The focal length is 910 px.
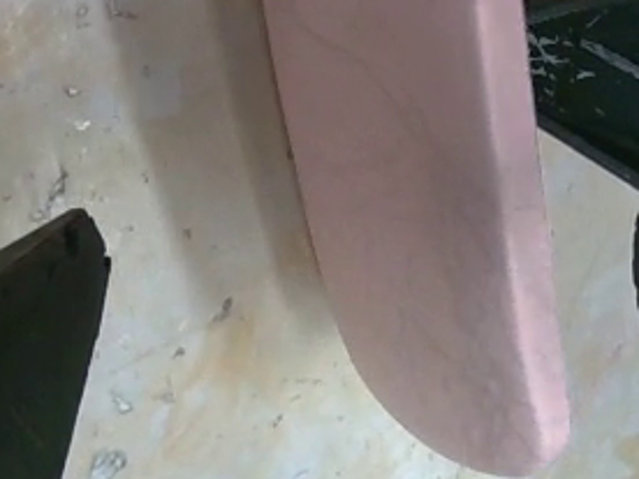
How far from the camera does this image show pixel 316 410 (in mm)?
250

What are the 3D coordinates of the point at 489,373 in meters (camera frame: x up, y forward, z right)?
(-0.026, 0.184, 0.034)

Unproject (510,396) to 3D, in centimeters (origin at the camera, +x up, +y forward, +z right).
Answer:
(-3.1, 18.4, 3.8)

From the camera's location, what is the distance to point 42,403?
128mm

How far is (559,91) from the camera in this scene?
20.6 cm

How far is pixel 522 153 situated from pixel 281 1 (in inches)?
2.34

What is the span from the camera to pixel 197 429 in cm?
22.5

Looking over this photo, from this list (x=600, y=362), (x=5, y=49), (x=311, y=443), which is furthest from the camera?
(x=600, y=362)

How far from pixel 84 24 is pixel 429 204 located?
0.256ft

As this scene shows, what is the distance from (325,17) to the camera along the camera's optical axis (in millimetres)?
174

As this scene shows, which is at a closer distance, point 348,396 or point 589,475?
point 348,396

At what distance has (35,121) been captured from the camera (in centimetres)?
18.0

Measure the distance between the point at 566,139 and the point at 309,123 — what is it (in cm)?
6.3

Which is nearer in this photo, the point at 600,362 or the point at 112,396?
the point at 112,396

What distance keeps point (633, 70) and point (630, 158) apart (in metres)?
0.021

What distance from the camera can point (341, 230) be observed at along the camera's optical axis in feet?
0.652

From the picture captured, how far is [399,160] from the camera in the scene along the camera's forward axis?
0.175 metres

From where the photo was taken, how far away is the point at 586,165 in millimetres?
308

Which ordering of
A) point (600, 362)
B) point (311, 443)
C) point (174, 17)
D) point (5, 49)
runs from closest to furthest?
point (5, 49) → point (174, 17) → point (311, 443) → point (600, 362)

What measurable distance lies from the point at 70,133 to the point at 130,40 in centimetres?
2.3

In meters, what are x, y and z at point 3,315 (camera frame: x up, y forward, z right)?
(-0.009, 0.113, -0.038)

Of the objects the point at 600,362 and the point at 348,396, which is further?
the point at 600,362

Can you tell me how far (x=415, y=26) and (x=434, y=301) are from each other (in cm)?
5.8
